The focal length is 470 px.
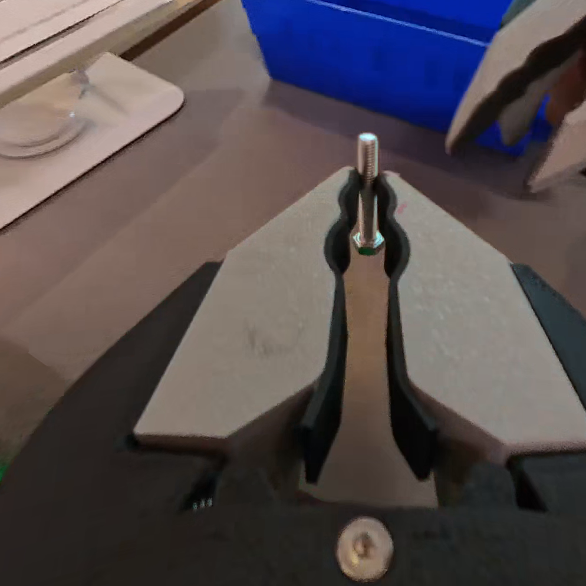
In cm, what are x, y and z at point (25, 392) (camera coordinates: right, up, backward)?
(-15.8, -5.4, -33.4)

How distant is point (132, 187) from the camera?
0.416 metres

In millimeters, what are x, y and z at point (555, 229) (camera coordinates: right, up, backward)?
(198, 49, -327)

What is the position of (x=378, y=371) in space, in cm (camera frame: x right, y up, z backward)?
(5.5, -4.5, -30.0)

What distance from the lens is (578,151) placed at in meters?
0.145

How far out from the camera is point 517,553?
5.1 centimetres

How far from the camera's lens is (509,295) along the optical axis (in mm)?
84

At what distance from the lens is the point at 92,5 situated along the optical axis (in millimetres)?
336

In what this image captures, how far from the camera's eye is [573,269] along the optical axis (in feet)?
1.013

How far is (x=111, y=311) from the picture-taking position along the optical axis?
355mm

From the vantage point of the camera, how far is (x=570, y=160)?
0.146 metres

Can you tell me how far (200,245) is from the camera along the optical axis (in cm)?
37.3
